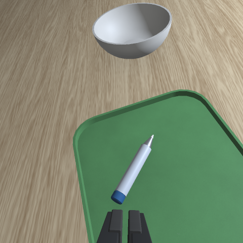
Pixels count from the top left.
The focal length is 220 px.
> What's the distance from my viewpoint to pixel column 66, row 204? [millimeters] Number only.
236
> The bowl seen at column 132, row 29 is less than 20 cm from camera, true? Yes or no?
no
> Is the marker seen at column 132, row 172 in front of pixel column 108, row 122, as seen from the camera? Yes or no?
yes
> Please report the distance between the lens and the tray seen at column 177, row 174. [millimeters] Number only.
233
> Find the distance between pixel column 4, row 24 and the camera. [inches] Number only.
21.8
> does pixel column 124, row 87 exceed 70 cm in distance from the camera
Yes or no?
no
